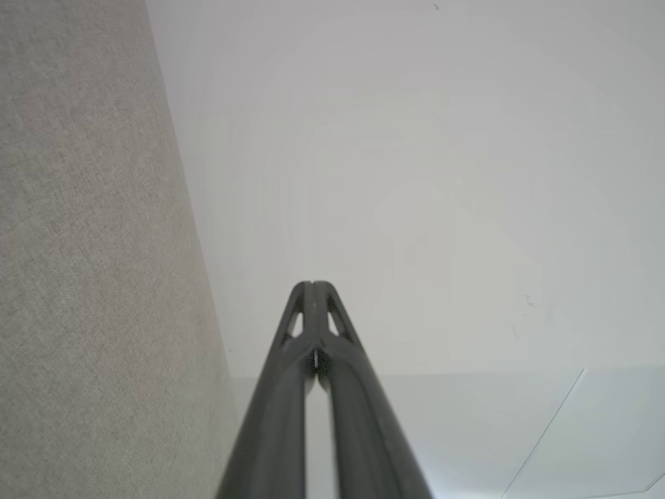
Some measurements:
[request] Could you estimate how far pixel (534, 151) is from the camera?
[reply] 50 centimetres
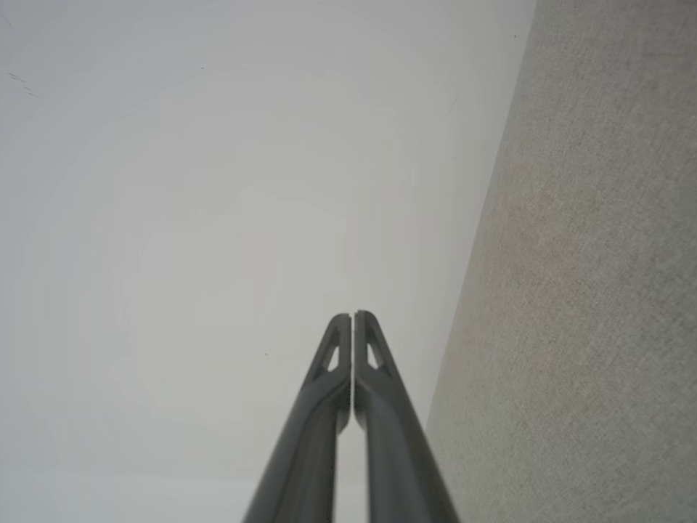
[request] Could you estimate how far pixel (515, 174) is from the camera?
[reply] 31 centimetres
